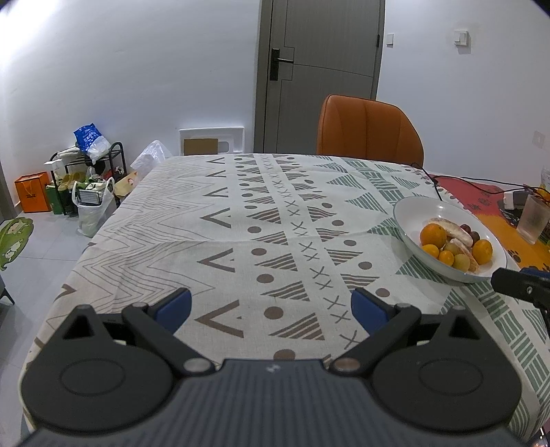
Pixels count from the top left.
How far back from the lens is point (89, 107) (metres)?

Roughly 1.381 m from the viewpoint.

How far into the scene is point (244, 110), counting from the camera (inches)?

Around 63.5 in.

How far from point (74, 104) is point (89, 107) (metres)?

Best guess: 0.156 m.

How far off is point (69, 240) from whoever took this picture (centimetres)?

Roughly 137.1 cm from the viewpoint.

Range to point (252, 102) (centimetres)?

It's about 159.3 cm away.

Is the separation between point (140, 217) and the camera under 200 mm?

no

